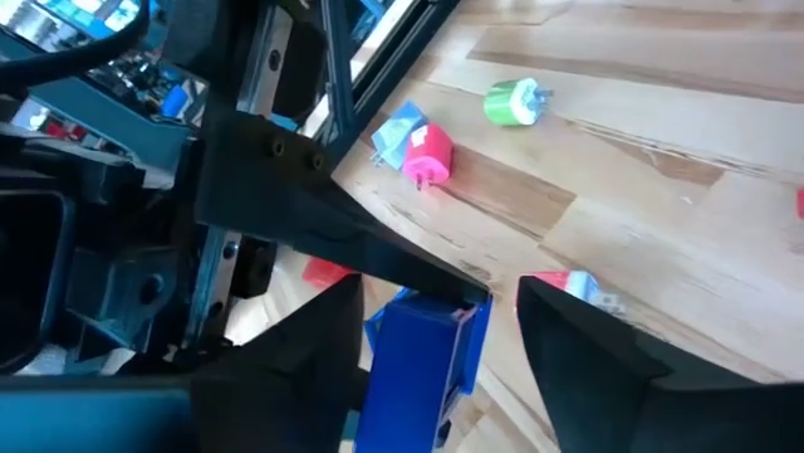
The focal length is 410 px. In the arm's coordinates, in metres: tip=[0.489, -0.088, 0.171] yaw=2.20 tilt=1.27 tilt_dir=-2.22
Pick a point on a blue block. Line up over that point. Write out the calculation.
Blue block: pixel (421, 366)
Spot straight below the gripper: (442, 301)
Gap right in the picture ~ -0.001 m
Gap up in the picture ~ -0.022 m
Picture right, in the arm's axes = (cos(yaw), sin(yaw)) = (cos(2.20), sin(2.20)) = (-0.589, 0.808)
Picture up, in the arm's axes = (-sin(yaw), cos(yaw)) = (-0.808, -0.589)
Move = gap right * picture right + gap up * picture up = -0.001 * (-0.589, 0.808) + (-0.022) * (-0.808, -0.589) = (0.018, 0.012) m
Goal = tip + move = (0.489, -0.088) + (0.018, 0.012) = (0.507, -0.076) m
Length of the move = sqrt(0.018**2 + 0.012**2) = 0.022 m
Lined up already (within 0.02 m)? 0.022 >= 0.02, so no
